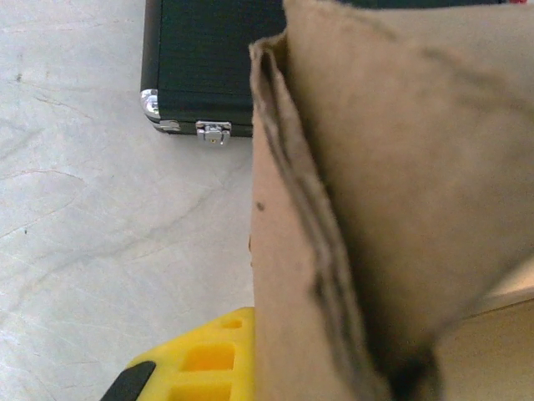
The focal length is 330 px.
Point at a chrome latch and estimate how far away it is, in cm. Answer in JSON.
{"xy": [212, 133], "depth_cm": 24.9}
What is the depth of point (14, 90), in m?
0.28
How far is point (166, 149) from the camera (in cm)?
28.7
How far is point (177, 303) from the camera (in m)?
0.27
